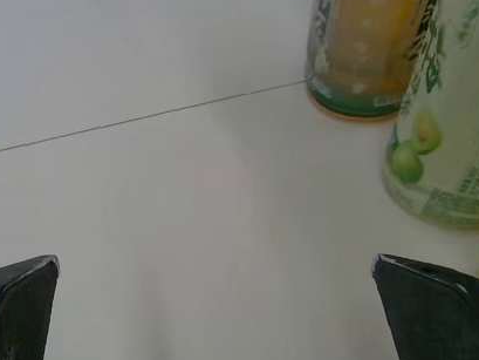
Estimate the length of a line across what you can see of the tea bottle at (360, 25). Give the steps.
Actual size ~ 5.2 cm
Edge pixels: (310, 19), (416, 33)
Apparent size = sqrt((416 - 310)**2 + (33 - 19)**2) = 107 px
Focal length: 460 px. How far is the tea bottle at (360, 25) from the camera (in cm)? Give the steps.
Depth = focal length * actual size / apparent size = 460 * 5.2 / 107 = 22.4 cm
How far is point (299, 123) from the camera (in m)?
0.26
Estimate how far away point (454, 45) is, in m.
0.15
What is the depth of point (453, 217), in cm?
19.7
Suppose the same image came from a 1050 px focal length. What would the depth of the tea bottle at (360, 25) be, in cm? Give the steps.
Depth = focal length * actual size / apparent size = 1050 * 5.2 / 107 = 51.0 cm
